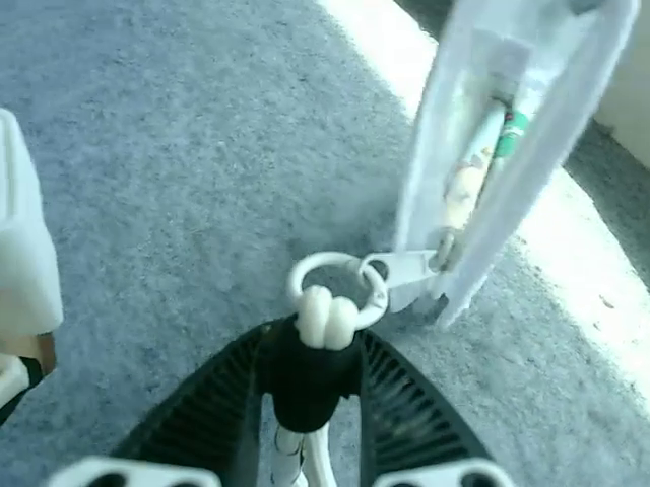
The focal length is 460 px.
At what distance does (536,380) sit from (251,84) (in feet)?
0.957

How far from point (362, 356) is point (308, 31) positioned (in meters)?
0.389

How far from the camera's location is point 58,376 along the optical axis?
203mm

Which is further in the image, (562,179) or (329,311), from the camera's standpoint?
(562,179)

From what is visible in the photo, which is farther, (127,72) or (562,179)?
(562,179)

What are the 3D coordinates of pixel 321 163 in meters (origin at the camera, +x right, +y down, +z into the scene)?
(-0.011, -0.058, 0.331)

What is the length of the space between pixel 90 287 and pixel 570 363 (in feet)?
0.920

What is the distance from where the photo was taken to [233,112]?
337 millimetres

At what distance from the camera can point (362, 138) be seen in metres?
0.360

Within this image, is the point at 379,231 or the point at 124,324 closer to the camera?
the point at 124,324

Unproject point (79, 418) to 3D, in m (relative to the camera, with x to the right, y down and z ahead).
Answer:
(-0.110, 0.074, 0.196)

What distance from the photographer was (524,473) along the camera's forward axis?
23.8cm

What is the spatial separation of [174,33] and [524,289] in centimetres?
33.3

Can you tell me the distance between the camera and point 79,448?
0.621 feet

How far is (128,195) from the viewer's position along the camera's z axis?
26.8cm

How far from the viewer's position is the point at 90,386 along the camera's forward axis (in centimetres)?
20.4

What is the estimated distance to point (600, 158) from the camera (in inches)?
17.43

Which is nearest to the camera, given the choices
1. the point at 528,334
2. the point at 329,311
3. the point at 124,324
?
the point at 329,311

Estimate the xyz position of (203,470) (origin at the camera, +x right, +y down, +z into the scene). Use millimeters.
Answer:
(-22, 38, 77)

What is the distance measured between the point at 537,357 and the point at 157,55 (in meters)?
0.344

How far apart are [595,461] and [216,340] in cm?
21.7

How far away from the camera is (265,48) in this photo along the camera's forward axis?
396mm

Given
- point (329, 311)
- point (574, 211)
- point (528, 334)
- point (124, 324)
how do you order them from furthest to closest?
point (574, 211) → point (528, 334) → point (124, 324) → point (329, 311)
